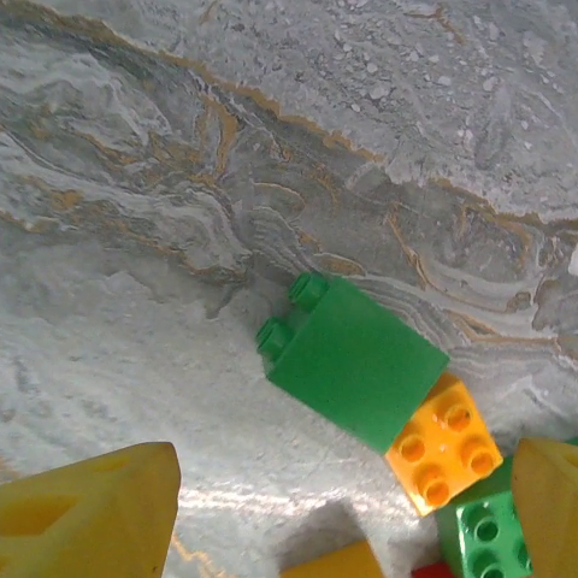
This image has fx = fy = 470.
Operator: whats the distance to the small orange four-stud brick at (443, 452) from the gripper fingers
I need it in mm.
Robot: roughly 58 mm
Operator: how to center the jaws on the green studded brick at (488, 536)? left or right, up or down, how much
I need it in mm.
Robot: right by 45 mm; down by 60 mm
Operator: In the direction the fingers point, how far is the green studded brick at (488, 536) ahead of the jaws (mm)?
Robot: roughly 30 mm
